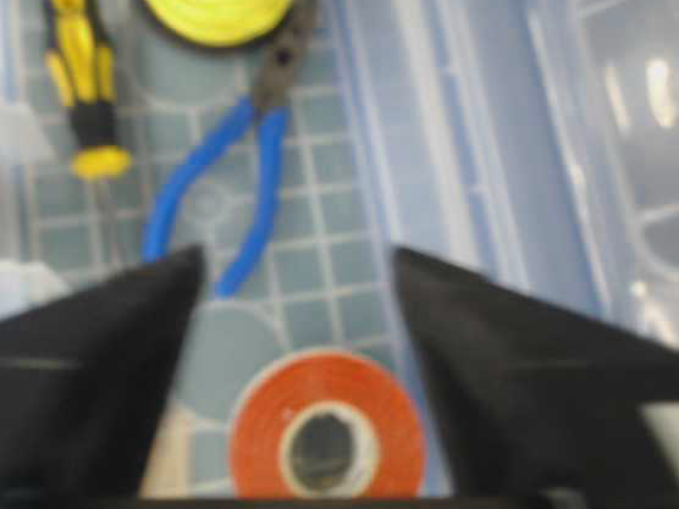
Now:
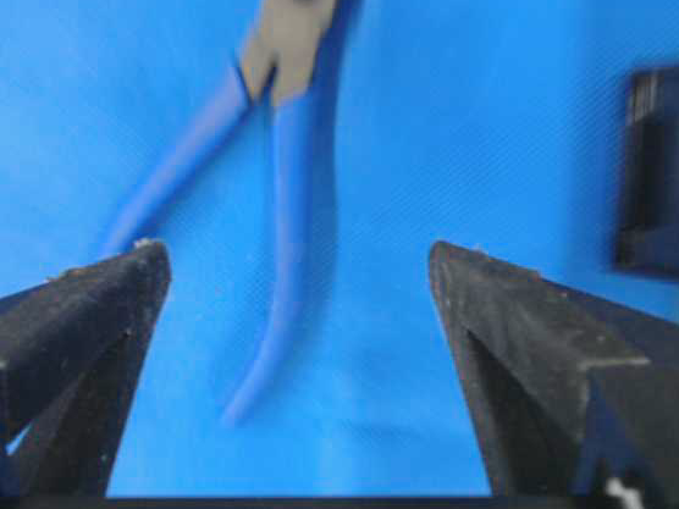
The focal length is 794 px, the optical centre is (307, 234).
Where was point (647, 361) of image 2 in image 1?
on the gripper
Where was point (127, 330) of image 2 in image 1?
on the gripper
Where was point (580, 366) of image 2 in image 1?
on the gripper
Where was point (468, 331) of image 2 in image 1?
on the gripper
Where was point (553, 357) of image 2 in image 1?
on the gripper
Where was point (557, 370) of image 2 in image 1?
on the gripper
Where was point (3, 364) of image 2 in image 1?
on the gripper
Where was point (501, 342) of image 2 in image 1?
on the gripper
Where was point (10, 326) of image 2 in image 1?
on the gripper
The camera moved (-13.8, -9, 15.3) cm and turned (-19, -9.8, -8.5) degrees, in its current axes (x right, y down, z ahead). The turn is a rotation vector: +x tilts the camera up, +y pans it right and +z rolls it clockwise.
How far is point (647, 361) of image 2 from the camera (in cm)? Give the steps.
In image 1: it moves with the camera, so can't triangulate
Estimated depth ≈ 8.9 cm
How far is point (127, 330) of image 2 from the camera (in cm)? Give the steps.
In image 1: it moves with the camera, so can't triangulate
Estimated depth ≈ 14.3 cm
